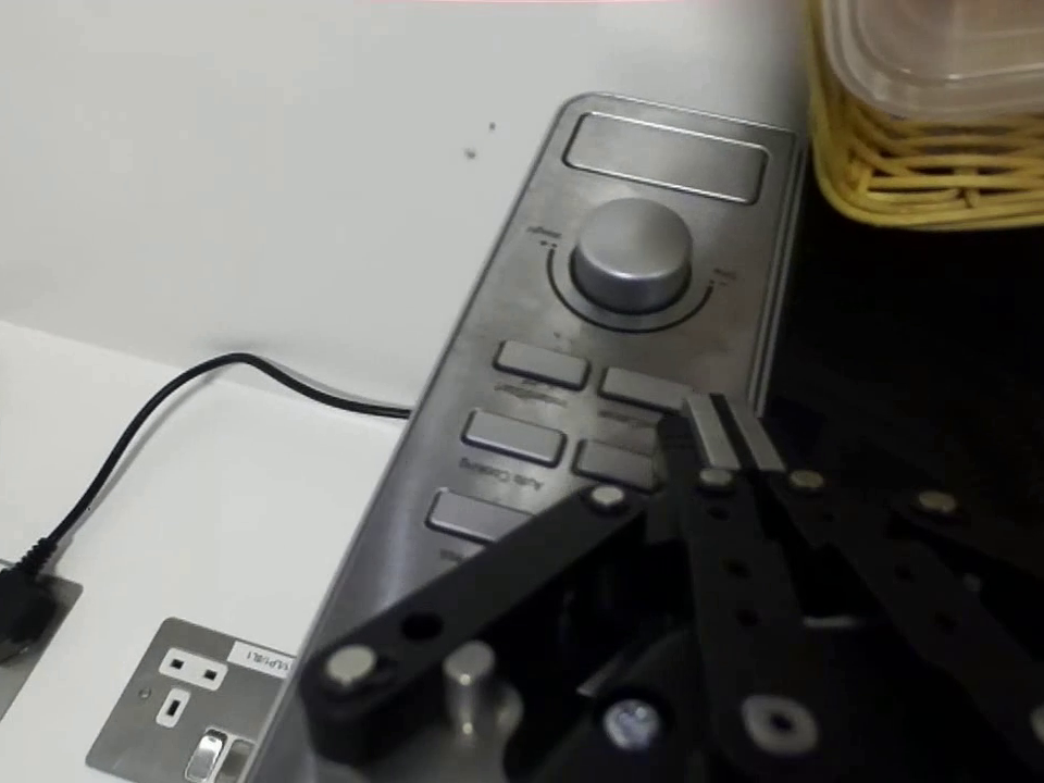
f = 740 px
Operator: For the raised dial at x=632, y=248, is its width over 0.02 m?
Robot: yes
